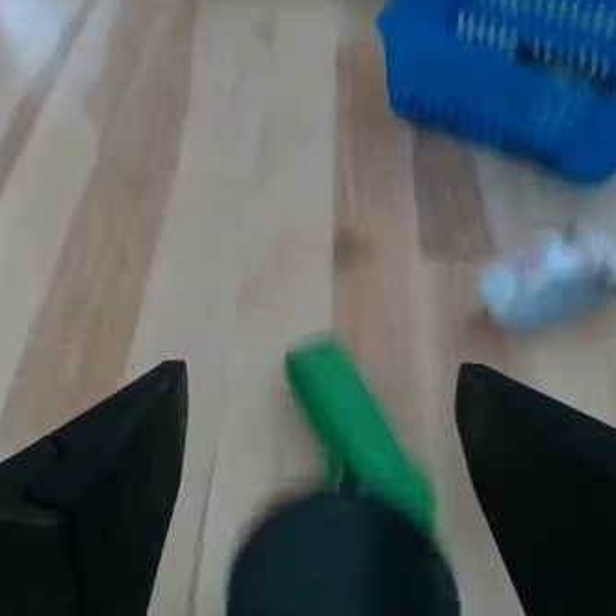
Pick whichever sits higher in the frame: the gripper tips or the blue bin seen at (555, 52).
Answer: The blue bin seen at (555, 52) is higher in the frame.
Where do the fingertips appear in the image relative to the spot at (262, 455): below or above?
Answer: The fingertips appear above the spot at (262, 455) in the image.
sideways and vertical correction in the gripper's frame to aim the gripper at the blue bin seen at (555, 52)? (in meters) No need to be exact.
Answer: It's 0.17 m to the right and 0.06 m up.
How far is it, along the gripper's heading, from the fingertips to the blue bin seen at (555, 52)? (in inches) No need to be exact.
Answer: Around 12 in to go.
